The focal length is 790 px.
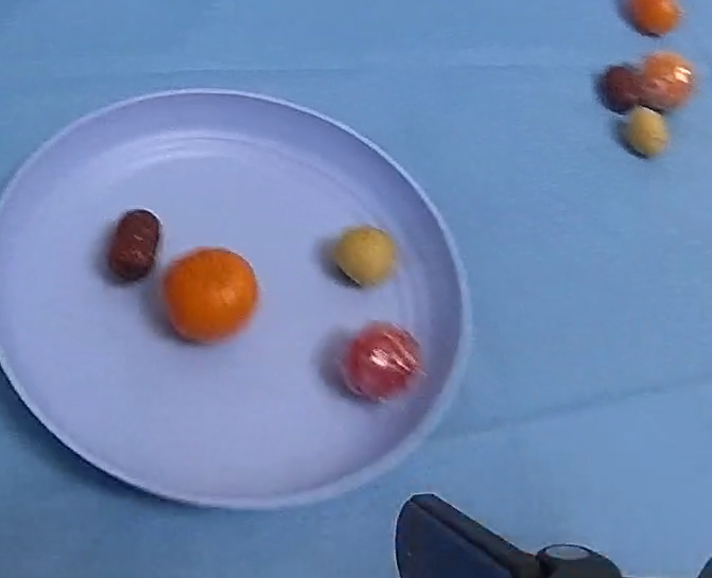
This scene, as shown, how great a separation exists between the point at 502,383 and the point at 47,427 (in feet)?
0.635

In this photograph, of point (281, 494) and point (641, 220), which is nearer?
point (281, 494)

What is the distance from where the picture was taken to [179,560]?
0.266 meters

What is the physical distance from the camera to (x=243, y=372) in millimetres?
309

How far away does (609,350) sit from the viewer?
370 mm

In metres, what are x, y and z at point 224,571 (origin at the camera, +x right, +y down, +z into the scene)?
(-0.044, 0.102, 0.269)

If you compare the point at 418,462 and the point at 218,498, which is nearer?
the point at 218,498

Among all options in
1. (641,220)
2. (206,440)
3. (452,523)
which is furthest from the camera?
(641,220)

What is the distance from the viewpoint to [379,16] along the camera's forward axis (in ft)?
1.514

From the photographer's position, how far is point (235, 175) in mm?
357

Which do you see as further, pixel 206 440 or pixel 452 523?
pixel 206 440

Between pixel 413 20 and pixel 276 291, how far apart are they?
22.4 cm

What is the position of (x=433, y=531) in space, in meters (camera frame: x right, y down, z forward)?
(0.014, 0.040, 0.129)

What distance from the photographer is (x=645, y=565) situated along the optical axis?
12.36 inches

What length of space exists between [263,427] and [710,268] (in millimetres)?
276

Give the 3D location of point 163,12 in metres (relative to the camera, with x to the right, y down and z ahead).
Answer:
(-0.103, -0.158, 0.420)

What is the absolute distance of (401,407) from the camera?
314mm

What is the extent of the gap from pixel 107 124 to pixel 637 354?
0.274 meters

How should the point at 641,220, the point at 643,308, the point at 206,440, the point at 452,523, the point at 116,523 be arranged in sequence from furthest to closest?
the point at 641,220 → the point at 643,308 → the point at 206,440 → the point at 116,523 → the point at 452,523

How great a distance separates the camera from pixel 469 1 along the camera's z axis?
0.493 meters

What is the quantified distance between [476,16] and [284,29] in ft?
0.434

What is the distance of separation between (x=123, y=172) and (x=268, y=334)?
10.0 cm

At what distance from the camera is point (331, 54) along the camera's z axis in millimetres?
434
